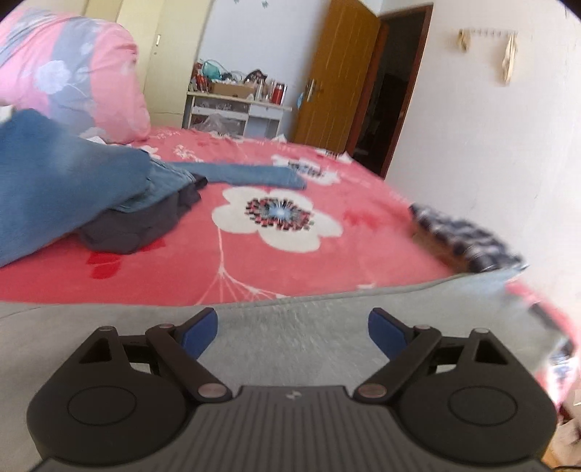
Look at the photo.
Camera-to-pale wardrobe at column 174, row 54 range?
A) 1496 mm B) 1046 mm
A) 1496 mm
Camera-to-point at column 182, row 193 range?
A) 233 mm B) 408 mm C) 133 mm
B) 408 mm
Camera-to-dark grey garment at column 134, row 228 range?
A) 308 mm B) 462 mm
A) 308 mm
Camera-to-brown door at column 345, row 80 range?
A) 2144 mm B) 1124 mm C) 309 mm D) 589 mm
A) 2144 mm
Camera-to-bed at column 326, row 264 range?
A) 229 mm B) 367 mm C) 142 mm D) 590 mm
B) 367 mm
Camera-to-folded plaid shirt at column 468, row 236 range?
A) 478 mm B) 328 mm
A) 478 mm
Is the point at column 85, row 158 less than 500 mm from the camera?
A) Yes B) No
A) Yes
